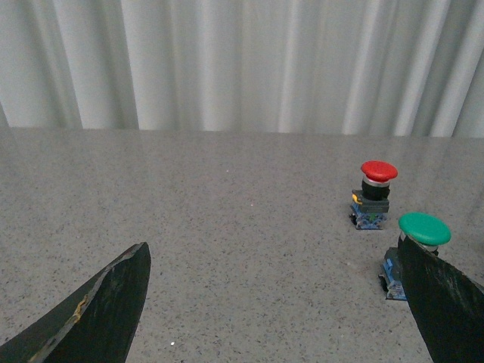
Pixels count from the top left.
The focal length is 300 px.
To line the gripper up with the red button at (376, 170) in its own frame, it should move 0.138 meters right and 0.083 meters down.
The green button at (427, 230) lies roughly 0.202 meters from the fingertips.
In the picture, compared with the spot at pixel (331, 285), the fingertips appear higher.
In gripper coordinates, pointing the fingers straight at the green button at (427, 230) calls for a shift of 0.142 meters right and 0.087 meters down.
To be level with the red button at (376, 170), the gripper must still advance 0.214 meters.
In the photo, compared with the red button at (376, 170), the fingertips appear lower.
